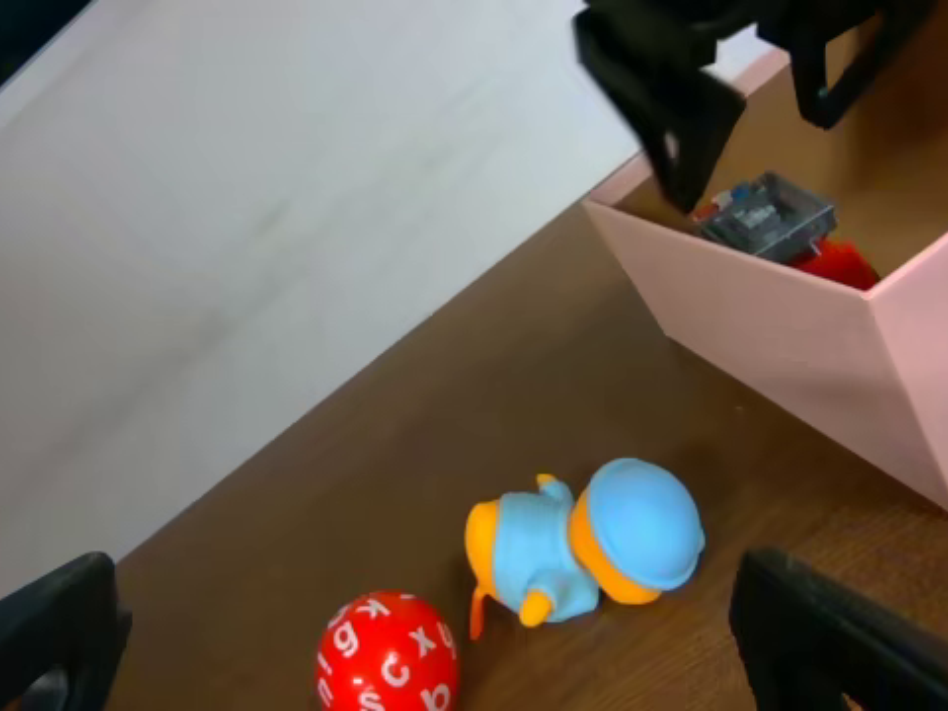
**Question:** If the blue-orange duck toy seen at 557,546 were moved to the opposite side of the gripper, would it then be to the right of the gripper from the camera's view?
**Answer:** no

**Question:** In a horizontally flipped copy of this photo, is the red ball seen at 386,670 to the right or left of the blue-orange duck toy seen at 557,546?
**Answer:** right

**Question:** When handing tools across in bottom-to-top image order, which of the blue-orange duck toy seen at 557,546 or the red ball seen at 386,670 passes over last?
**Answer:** the blue-orange duck toy

